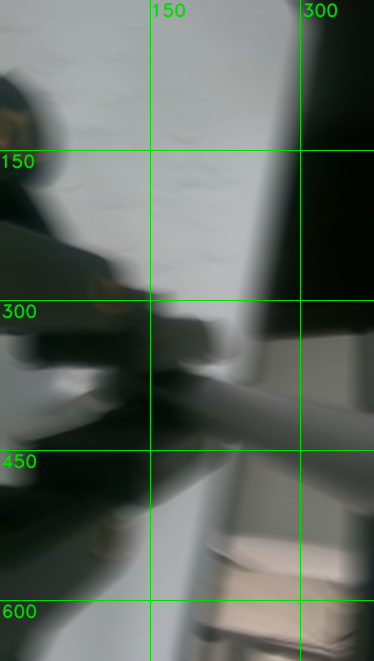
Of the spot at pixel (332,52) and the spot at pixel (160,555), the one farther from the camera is the spot at pixel (332,52).
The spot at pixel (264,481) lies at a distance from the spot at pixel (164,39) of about 1.552 metres.
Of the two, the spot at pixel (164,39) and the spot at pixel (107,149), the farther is the spot at pixel (164,39).
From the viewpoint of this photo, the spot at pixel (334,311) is 1.617 metres away.
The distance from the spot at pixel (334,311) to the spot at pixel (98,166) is 1.566 metres.
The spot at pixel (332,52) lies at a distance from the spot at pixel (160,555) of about 1.039 metres.
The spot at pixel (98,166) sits 0.152 metres from the camera.
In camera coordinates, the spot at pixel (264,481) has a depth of 1.580 metres.
